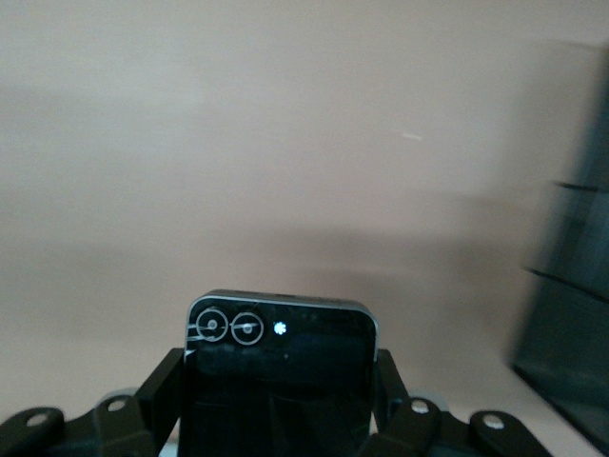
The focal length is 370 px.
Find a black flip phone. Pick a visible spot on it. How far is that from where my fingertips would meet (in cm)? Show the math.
Where the fingertips would meet: pixel (282, 364), depth ≈ 16.4 cm
Black flip phone: pixel (280, 366), depth ≈ 13.9 cm
Ahead = object depth - fingertip depth = 13.9 - 16.4 = -2.5 cm
Right of the fingertips ≈ 0.1 cm
Down from the fingertips ≈ -0.8 cm
Distance = √(ahead² + right² + down²) = √((-2.5)² + 0.1² + (-0.8)²) = 2.6 cm
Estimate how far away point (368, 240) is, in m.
0.35
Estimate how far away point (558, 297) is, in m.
0.33
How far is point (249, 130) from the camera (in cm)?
32.9
